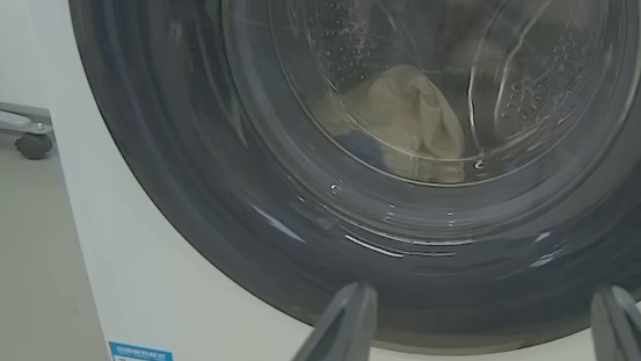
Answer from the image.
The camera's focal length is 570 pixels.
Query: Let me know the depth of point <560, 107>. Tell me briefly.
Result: Approximately 0.410 meters.
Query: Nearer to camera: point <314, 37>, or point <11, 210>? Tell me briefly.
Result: I'd say point <314, 37>.
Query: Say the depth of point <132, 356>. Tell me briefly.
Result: Around 0.626 meters.
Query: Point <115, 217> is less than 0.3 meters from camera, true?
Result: no
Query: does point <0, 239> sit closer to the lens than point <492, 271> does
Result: no
